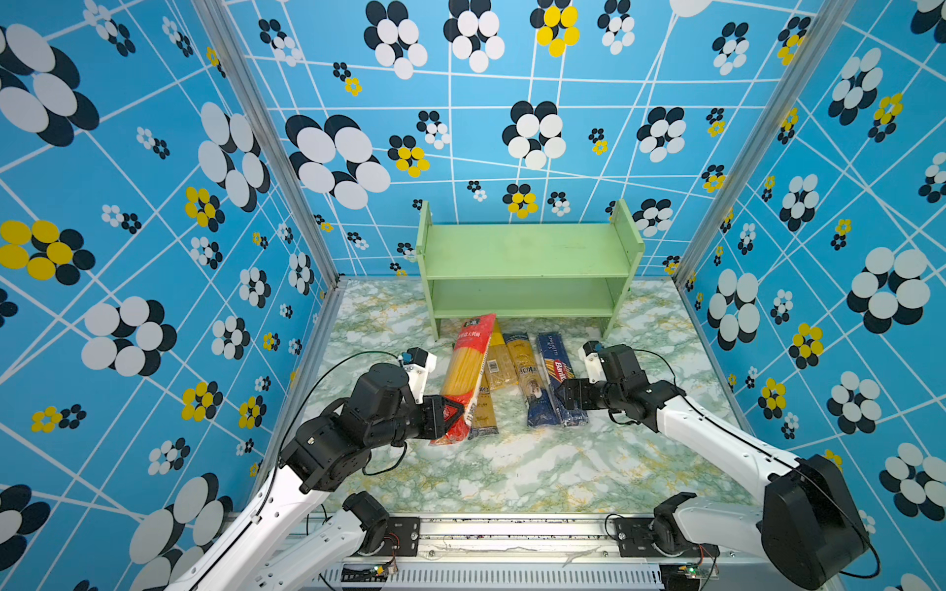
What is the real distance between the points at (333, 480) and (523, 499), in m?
0.488
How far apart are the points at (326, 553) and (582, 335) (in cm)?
80.4
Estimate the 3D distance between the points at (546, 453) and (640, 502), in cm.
22.2
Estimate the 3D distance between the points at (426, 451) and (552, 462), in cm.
29.8
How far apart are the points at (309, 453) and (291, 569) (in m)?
0.219
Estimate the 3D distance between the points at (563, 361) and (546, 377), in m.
0.067
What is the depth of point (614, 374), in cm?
68.6
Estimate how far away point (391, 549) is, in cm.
73.3
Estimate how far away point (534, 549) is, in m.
0.738
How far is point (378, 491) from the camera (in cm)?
81.2
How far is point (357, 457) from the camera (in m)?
0.466
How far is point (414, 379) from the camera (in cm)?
60.8
